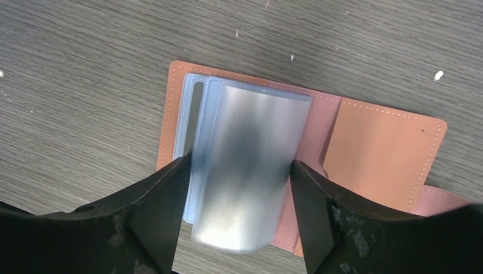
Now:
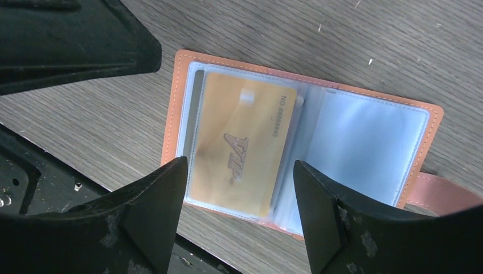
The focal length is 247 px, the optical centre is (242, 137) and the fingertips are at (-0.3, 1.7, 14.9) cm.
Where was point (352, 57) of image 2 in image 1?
[274, 56]
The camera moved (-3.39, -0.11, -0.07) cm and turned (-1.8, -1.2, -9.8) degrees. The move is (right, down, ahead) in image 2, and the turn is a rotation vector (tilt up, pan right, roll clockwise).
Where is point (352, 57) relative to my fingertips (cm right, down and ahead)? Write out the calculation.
Same point in image 1: (274, 56)
Lens distortion: small
With the camera's turn undone = (274, 56) rotated by (1.8, 1.2, 9.8) degrees = (294, 54)
Shift in x = 294 − 352 = -58 px
Pixels from centre = 294 − 242 = 52 px
Depth = (focal length × move right − pixels from centre × move ahead) ÷ shift = (247 × (-3.39) − 52 × (-0.07)) ÷ (-58) = (-837.33 − (-3.64)) ÷ (-58) = -833.69 ÷ (-58) = 14.4 cm
Right of the camera = (x − centre x) × depth ÷ focal length = (352 − 242) × 14.4 ÷ 247 = 6.4 cm
Down from the camera = (y − centre y) × depth ÷ focal length = (57 − 137) × 14.4 ÷ 247 = -4.7 cm
From the fingertips = (right, down, depth) − fingertips = (6.4, -4.7, 14.4) − (-0.3, 1.7, 14.9) = (6.7, -6.4, -0.5) cm
Between the fingers? no
